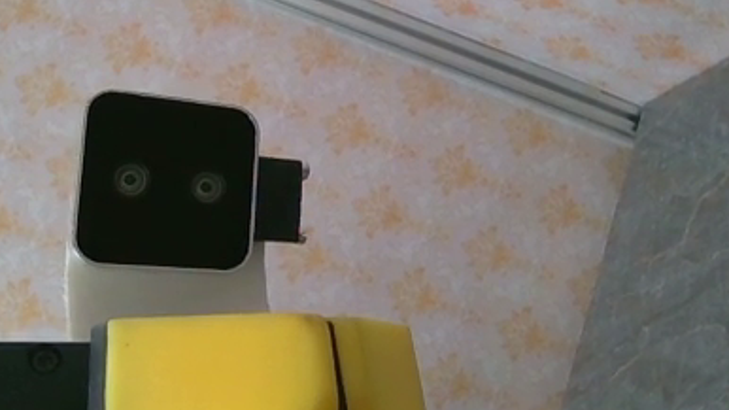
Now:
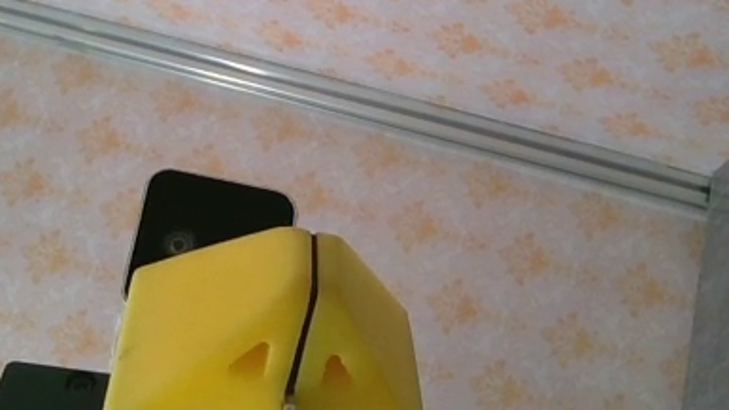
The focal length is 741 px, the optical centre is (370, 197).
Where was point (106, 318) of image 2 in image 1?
[21, 199]
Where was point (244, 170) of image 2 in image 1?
[174, 54]
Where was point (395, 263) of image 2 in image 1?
[325, 165]
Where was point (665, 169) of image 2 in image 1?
[599, 93]
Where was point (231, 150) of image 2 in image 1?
[160, 31]
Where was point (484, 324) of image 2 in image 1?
[407, 231]
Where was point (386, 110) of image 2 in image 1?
[328, 4]
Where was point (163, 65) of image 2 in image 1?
out of view
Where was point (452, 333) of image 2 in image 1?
[375, 238]
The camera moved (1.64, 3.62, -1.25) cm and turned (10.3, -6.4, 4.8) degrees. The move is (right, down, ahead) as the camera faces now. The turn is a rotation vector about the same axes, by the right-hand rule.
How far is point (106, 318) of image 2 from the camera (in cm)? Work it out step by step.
Match in image 1: (21, 199)
Lens distortion: small
Without the rotation = (21, 199) rotated by (-10.3, 6.4, -4.8) degrees = (119, 356)
Shift in y = 356 - 318 = 38 px
Pixels from centre = 356 - 197 = 159 px
Depth = (focal length * move down - pixels from centre * move ahead) / shift = (741 * 3.62 - 159 * (-1.25)) / 38 = (2682.42 - (-198.75)) / 38 = 2881.17 / 38 = 75.8 cm
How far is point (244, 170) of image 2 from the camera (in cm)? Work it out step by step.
Match in image 1: (174, 54)
Lens distortion: small
Without the rotation = (174, 54) rotated by (-10.3, 6.4, -4.8) degrees = (258, 203)
Shift in y = 203 - 170 = 33 px
Pixels from centre = 203 - 197 = 6 px
Depth = (focal length * move down - pixels from centre * move ahead) / shift = (741 * 3.62 - 6 * (-1.25)) / 33 = (2682.42 - (-7.5)) / 33 = 2689.92 / 33 = 81.5 cm
